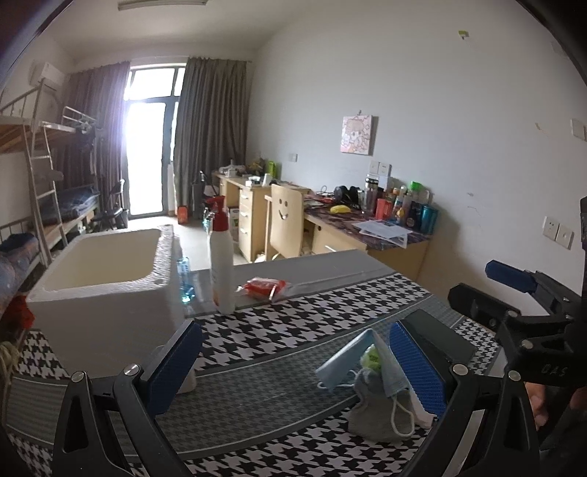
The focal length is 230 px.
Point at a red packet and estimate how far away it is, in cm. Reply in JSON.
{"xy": [264, 286], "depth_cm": 42.8}
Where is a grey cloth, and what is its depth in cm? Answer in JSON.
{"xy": [377, 415], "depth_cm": 20.8}
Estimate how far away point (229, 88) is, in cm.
283.2
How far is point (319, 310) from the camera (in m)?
0.415
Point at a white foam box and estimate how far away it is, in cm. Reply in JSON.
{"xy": [106, 293], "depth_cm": 13.5}
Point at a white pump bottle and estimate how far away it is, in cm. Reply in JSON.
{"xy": [222, 260], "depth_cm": 33.4}
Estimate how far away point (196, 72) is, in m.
2.434
